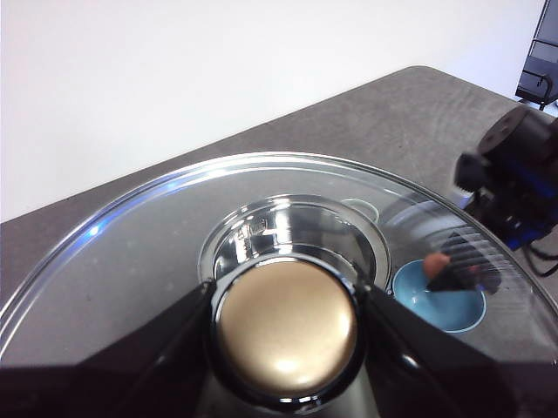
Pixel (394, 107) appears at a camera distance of 1003 millimetres.
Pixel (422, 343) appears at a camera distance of 87 millimetres.
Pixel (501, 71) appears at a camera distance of 1476 millimetres.
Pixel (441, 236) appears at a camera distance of 198 millimetres.
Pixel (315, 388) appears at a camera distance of 95 millimetres.
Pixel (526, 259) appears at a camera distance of 636 millimetres.
